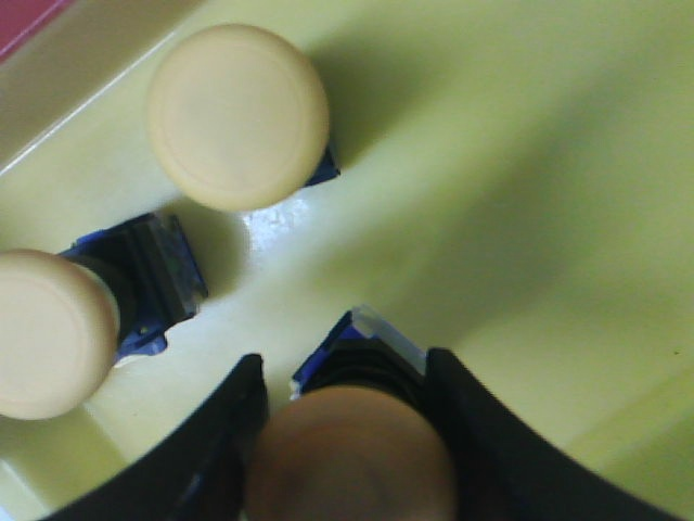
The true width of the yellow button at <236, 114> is 3.8 centimeters.
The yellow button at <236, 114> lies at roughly 11.4 centimeters from the camera.
